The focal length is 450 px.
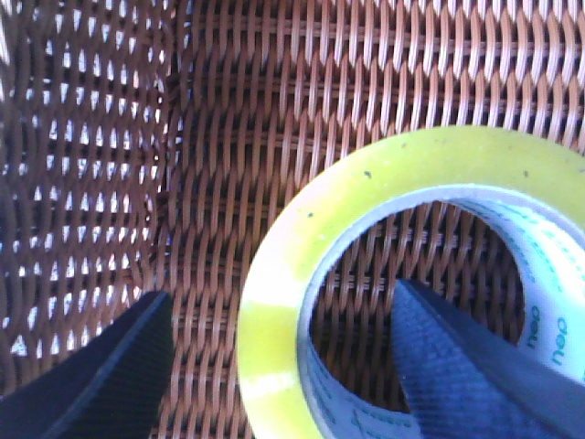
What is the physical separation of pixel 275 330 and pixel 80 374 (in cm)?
5.7

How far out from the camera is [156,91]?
6.60 inches

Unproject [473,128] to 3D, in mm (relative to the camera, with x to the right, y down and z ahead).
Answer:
(47, -18, 117)

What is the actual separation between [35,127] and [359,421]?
128 millimetres

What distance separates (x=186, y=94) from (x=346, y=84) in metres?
0.061

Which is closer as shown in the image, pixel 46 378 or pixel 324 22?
pixel 46 378

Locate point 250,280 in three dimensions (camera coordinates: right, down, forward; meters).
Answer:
(-0.011, 0.021, 0.119)

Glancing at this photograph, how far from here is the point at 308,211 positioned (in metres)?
0.118

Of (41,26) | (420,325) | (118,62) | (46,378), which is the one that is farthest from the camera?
(118,62)

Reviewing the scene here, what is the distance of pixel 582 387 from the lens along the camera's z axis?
6.2 centimetres

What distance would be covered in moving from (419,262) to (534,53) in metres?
0.087

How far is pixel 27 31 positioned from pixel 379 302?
140 millimetres

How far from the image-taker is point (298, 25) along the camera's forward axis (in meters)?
0.168

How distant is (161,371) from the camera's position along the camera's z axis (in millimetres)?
96

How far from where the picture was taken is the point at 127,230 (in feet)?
0.524

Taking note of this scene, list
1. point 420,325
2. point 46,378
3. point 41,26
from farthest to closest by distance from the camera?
point 41,26
point 420,325
point 46,378

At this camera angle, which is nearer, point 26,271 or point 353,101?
point 26,271

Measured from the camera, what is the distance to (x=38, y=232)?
0.127 m

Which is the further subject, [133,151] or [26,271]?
[133,151]

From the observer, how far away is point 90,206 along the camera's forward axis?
0.471ft

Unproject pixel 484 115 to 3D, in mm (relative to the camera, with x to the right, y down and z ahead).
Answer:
(71, -31, 166)

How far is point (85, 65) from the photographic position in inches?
5.45
